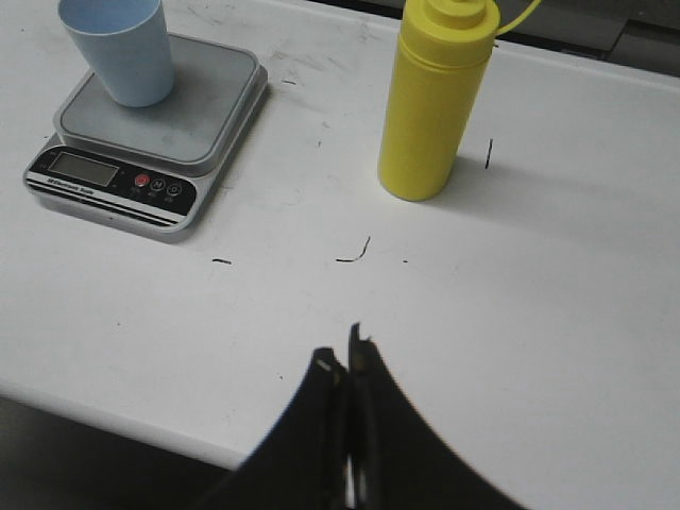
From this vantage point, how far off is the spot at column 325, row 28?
Close to 57.6 cm.
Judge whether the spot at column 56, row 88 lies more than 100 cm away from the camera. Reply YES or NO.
NO
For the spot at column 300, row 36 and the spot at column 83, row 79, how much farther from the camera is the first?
Roughly 9.9 cm farther from the camera.
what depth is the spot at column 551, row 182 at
The spot at column 551, row 182 sits about 47.5 cm away.
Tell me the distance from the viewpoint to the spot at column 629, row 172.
Close to 48.4 cm.
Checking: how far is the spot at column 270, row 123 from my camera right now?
49.9 cm.
